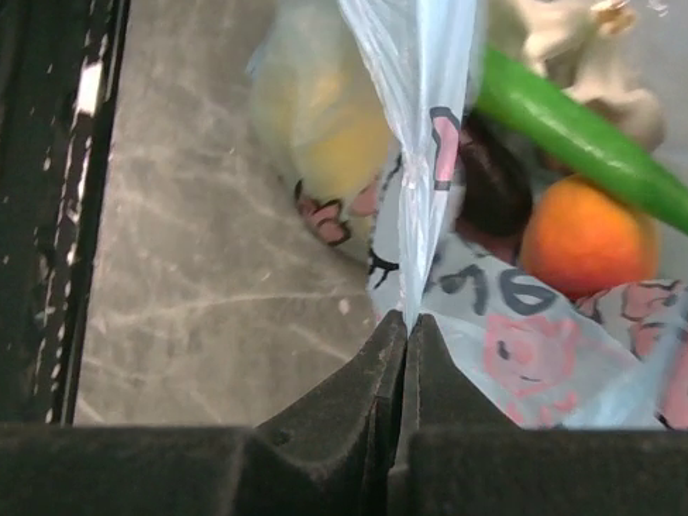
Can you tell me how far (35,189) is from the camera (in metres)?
0.347

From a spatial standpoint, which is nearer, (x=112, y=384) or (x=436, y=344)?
(x=436, y=344)

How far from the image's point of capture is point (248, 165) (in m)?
0.363

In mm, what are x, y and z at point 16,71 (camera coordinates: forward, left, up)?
(355, 174, 101)

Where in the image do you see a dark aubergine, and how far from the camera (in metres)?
(498, 183), 0.341 metres

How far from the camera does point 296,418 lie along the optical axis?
0.086 metres

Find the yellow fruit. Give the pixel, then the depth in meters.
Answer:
(317, 113), 0.294 meters

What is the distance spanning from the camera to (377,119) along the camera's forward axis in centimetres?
28.2

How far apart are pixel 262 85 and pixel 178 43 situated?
3.26 inches

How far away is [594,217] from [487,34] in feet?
0.413

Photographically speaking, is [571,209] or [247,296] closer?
[571,209]

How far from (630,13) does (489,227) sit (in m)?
0.139

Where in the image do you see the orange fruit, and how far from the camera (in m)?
(585, 238), 0.301 m

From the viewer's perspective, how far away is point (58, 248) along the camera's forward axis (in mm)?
344

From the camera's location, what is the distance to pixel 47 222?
0.345m

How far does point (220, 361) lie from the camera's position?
0.344 meters

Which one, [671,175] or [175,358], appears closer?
[671,175]

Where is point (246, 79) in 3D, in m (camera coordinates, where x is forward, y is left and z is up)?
(0.371, 0.056, 0.105)

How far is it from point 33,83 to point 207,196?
10.9 centimetres

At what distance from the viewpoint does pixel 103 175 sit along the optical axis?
353mm
